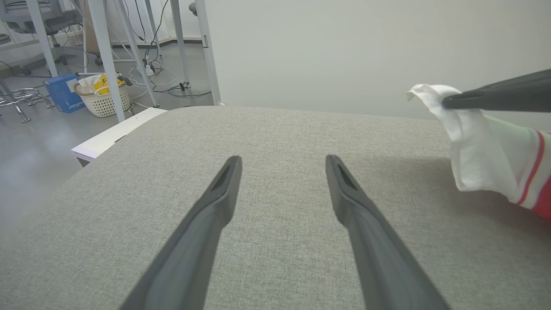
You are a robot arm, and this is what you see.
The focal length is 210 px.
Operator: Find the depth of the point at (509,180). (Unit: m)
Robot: 0.178 m
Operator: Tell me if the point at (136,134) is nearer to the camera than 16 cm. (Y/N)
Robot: N
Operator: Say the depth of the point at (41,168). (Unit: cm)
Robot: 84.8 cm
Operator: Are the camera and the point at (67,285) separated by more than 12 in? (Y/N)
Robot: N
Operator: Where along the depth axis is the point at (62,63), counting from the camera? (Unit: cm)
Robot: 202.7 cm
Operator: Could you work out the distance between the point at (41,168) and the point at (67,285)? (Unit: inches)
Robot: 42.0 in
